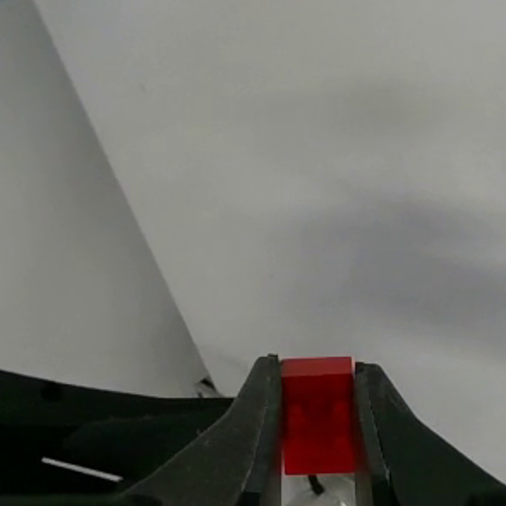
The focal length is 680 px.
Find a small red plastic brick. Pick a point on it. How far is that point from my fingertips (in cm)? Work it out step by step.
Where the fingertips would meet: pixel (322, 367), depth ≈ 14.9 cm
Small red plastic brick: pixel (316, 385), depth ≈ 14.0 cm
Ahead = object depth - fingertip depth = 14.0 - 14.9 = -0.9 cm
Right of the fingertips ≈ -0.1 cm
Down from the fingertips ≈ 0.2 cm
Distance = sqrt(ahead^2 + right^2 + down^2) = sqrt((-0.9)^2 + (-0.1)^2 + 0.2^2) = 0.9 cm
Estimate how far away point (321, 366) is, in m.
0.143
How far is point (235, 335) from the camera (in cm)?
70.5
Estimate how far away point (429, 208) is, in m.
0.352
